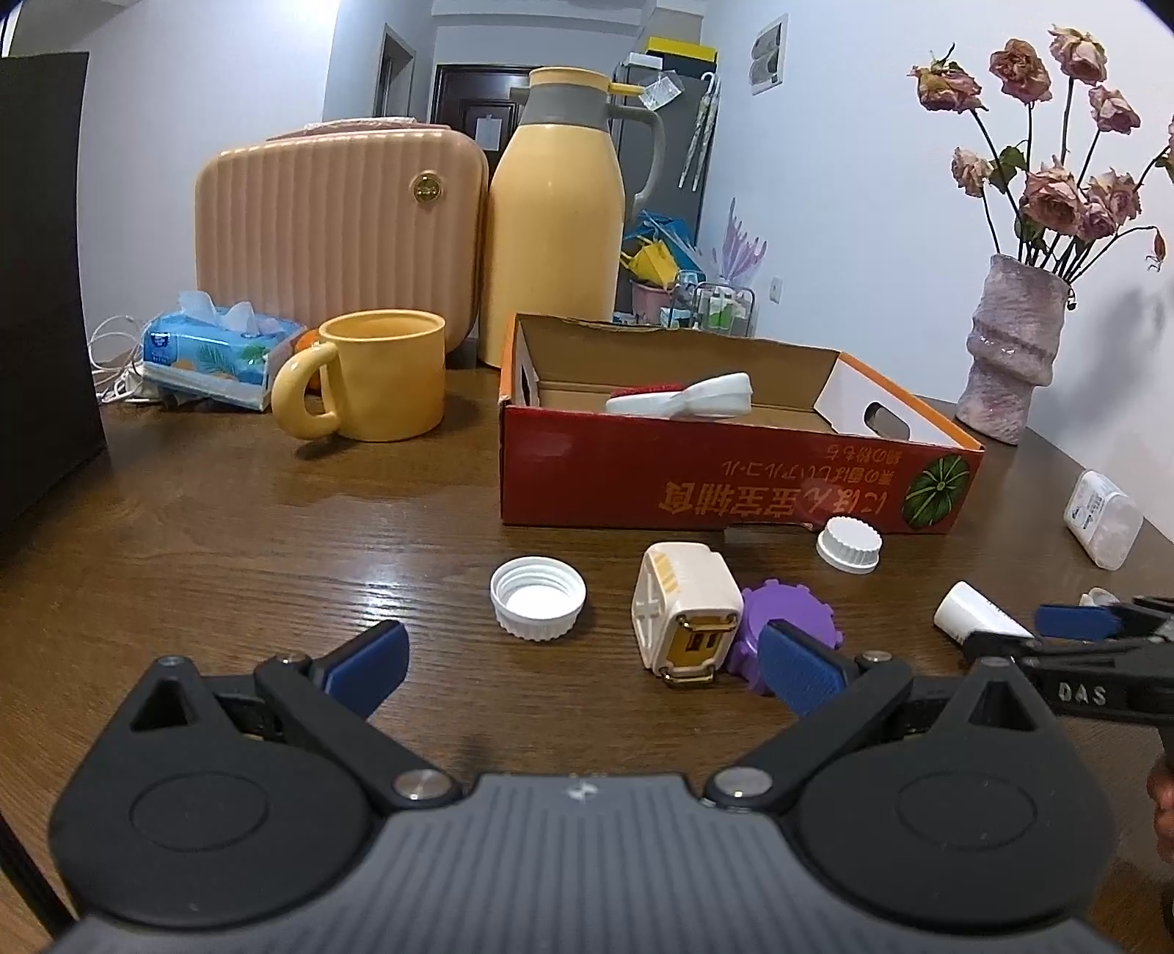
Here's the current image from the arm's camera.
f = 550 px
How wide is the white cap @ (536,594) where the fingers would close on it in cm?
4.0 centimeters
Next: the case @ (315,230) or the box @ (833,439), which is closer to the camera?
The box
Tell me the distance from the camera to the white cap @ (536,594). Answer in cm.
23.5 centimeters
